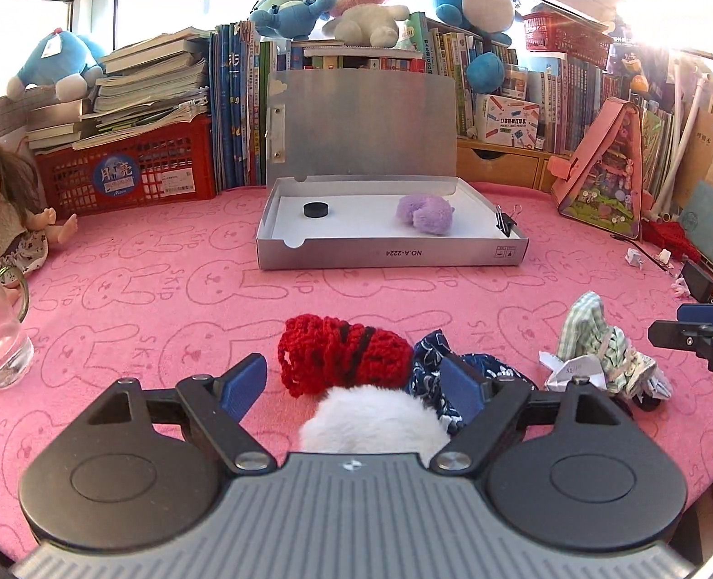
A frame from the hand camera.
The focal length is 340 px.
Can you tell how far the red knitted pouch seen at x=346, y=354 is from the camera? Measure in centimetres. Roughly 19.7 centimetres from the viewpoint.
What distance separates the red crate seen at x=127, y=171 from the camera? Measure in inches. Around 18.3 inches.
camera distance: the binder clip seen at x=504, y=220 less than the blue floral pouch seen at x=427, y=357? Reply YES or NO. NO.
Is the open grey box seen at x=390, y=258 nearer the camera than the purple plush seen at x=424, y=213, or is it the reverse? That would be the open grey box.
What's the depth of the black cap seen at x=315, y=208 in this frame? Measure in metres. 0.443 metres, roughly.
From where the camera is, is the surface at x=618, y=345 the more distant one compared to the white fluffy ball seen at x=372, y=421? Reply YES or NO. YES.
